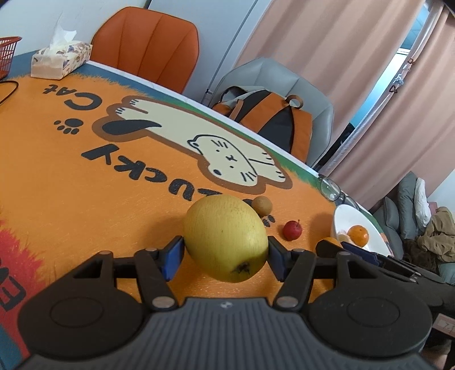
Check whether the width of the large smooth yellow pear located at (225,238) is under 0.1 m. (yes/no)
yes
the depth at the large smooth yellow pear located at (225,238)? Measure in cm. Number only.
12.2
